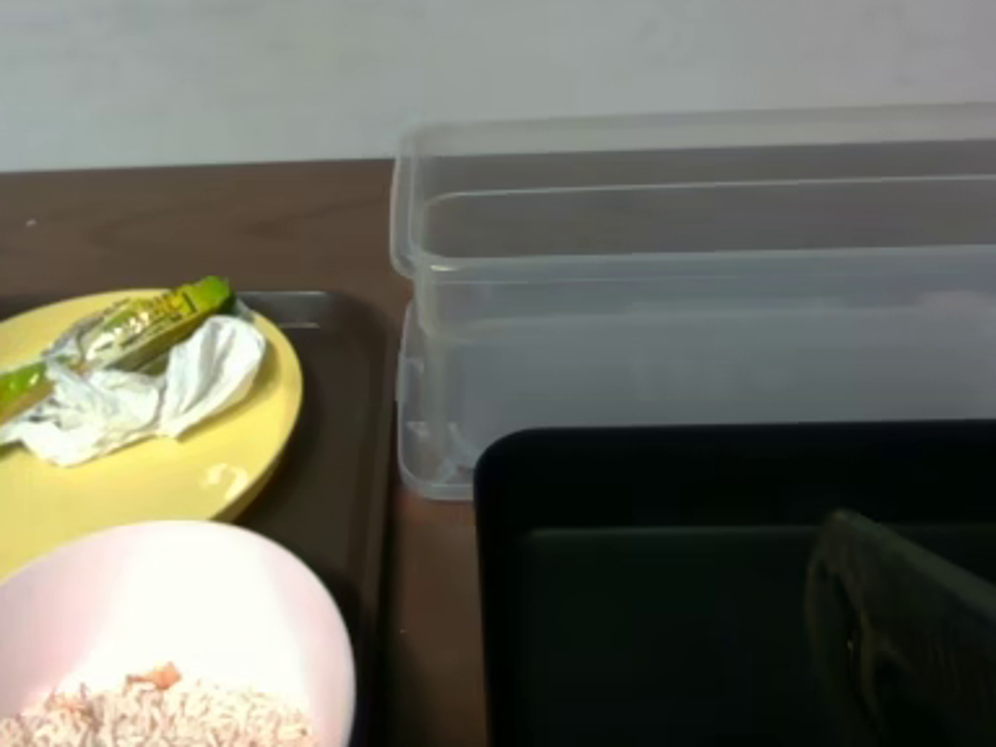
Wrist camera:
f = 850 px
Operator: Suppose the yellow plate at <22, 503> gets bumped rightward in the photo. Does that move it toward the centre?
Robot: yes
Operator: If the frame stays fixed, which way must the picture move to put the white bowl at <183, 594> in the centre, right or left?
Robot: right
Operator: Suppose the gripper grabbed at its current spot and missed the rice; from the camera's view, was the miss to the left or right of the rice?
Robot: right
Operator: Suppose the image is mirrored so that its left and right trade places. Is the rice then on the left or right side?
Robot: right
